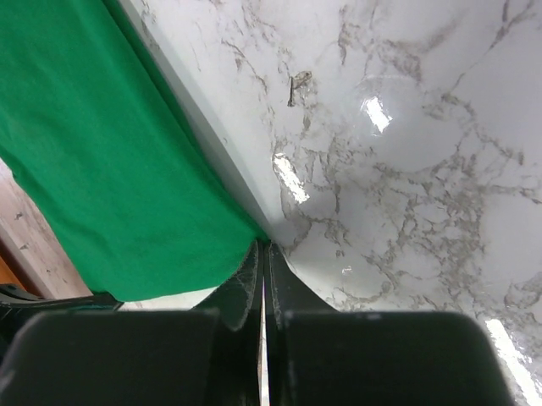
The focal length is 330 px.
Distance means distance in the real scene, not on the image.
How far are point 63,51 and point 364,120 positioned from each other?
0.477 feet

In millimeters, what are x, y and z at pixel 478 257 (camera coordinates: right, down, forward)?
(64, 16, 100)

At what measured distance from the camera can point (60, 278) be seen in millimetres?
394

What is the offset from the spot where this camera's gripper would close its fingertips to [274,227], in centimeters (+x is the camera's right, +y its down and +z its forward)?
(0.4, -1.1, -0.4)

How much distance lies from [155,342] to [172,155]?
128mm

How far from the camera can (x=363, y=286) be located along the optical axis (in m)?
0.131

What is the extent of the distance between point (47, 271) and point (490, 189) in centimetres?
48.2

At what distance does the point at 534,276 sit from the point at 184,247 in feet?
0.499

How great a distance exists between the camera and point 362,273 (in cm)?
12.9

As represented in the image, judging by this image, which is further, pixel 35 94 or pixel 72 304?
pixel 72 304

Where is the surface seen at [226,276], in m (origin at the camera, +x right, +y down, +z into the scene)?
(-0.023, 0.038, 0.175)

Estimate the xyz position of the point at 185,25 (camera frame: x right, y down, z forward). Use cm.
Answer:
(-3.1, -6.7, 12.4)

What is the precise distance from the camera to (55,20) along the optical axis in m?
0.149

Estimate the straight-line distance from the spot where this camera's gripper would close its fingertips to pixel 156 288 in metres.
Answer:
0.121

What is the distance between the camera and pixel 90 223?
9.10 inches

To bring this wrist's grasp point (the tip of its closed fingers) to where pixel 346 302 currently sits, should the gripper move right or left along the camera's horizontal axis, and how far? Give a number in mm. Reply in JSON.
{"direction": "right", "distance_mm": 35}

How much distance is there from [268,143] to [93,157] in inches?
4.56

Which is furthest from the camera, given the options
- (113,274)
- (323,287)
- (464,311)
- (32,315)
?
(32,315)

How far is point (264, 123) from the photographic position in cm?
12.3

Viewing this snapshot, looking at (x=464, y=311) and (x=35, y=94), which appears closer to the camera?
(x=464, y=311)

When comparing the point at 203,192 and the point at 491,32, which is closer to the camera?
the point at 491,32

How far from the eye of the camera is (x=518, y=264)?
0.095m

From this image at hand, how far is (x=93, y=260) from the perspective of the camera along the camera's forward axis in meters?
0.264

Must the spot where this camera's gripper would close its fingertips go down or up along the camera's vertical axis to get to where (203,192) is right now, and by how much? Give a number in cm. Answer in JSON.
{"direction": "up", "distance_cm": 2.6}

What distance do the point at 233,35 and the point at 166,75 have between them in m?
0.042

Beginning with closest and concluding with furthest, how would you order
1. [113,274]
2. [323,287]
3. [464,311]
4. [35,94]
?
[464,311] < [323,287] < [35,94] < [113,274]

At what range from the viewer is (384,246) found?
11.8cm
